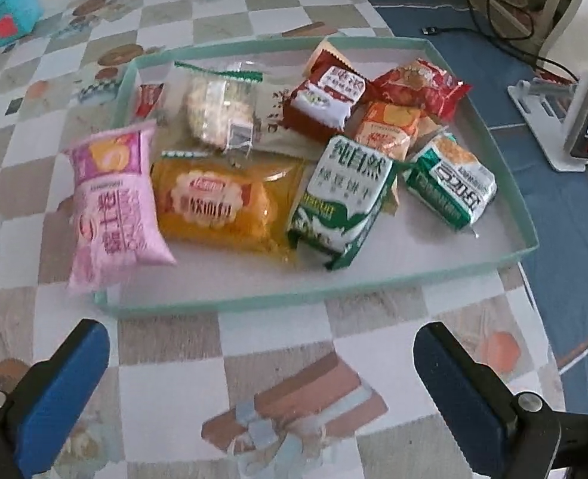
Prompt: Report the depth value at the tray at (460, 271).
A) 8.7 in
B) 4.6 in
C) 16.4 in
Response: A

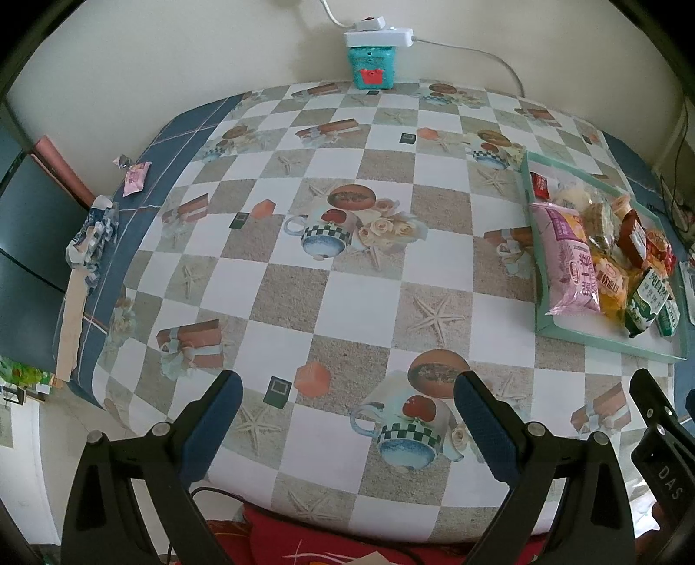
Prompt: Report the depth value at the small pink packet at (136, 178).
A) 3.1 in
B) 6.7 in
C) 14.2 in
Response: C

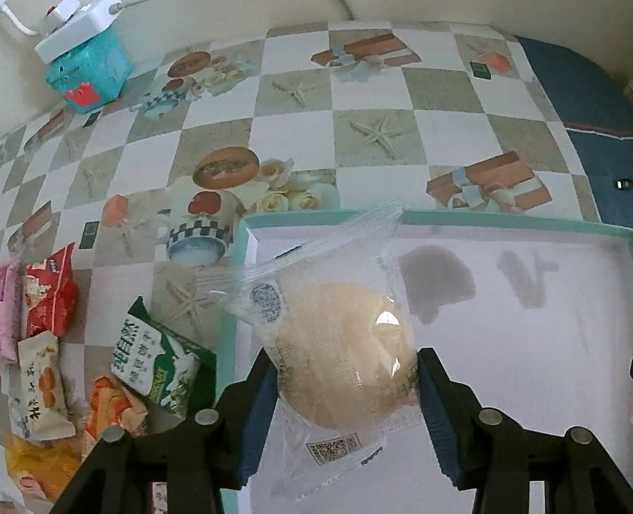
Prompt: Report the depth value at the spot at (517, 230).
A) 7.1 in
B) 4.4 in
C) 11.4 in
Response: A

